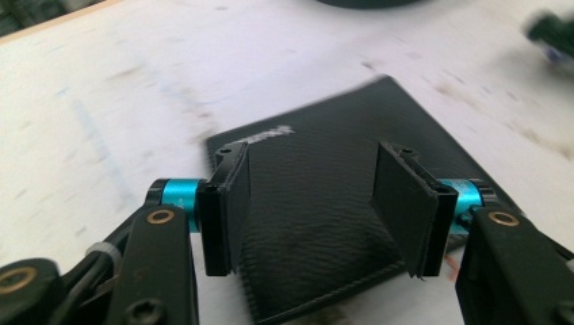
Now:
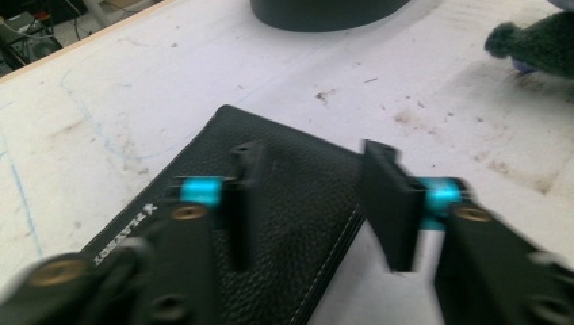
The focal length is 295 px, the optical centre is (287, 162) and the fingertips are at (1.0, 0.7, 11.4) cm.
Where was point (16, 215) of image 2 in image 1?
[87, 144]
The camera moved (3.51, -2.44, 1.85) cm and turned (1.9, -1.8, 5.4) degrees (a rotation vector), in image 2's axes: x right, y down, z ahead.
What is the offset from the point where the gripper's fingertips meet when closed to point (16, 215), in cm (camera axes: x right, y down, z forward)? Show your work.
In image 1: (87, 144)
Lens distortion: small
Without the rotation = (87, 144) rotated by (-1.9, 1.8, -5.4) degrees = (100, 172)
Parallax in x = 100 - 16 = 84 px
Pixels from centre = 100 - 287 = -187 px
Depth = (focal length × move right - pixels from centre × move ahead) / parallax = (295 × 3.51 - (-187) × 1.85) / 84 = (1035.45 - (-345.95)) / 84 = 1381.4 / 84 = 16.4 cm
Right of the camera = (x - centre x) × depth / focal length = (16 - 287) × 16.4 / 295 = -15.1 cm
Down from the camera = (y - centre y) × depth / focal length = (215 - 162) × 16.4 / 295 = 2.9 cm
From the fingertips = (right, down, depth) - fingertips = (-15.1, 2.9, 16.4) - (1.0, 0.7, 11.4) = (-16.1, 2.2, 5.0) cm
Is that point where the fingertips would close? no
